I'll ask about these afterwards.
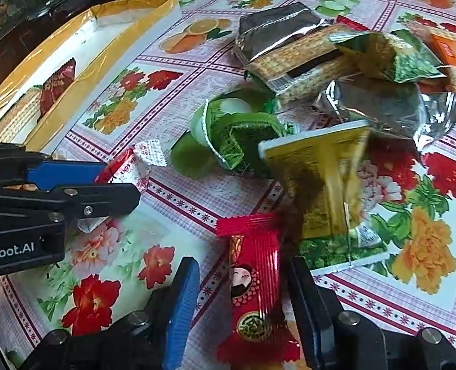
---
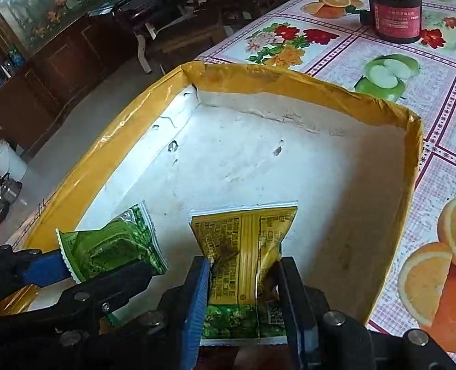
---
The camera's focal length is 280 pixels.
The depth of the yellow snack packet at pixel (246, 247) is 0.114 m.
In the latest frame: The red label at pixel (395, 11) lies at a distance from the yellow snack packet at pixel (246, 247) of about 0.257 m.
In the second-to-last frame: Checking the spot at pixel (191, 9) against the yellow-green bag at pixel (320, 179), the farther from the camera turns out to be the spot at pixel (191, 9).
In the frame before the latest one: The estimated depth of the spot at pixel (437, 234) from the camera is 0.113 m.
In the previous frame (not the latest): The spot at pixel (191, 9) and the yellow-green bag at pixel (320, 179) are 0.362 m apart.
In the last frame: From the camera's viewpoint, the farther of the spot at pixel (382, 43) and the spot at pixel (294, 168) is the spot at pixel (382, 43).
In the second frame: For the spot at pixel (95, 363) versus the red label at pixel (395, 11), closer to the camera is the spot at pixel (95, 363).
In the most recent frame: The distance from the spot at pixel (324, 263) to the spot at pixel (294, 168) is 0.066 m.
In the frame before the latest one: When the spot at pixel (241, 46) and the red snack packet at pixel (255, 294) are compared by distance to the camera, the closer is the red snack packet at pixel (255, 294).
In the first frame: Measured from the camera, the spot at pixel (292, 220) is 0.125 m away.
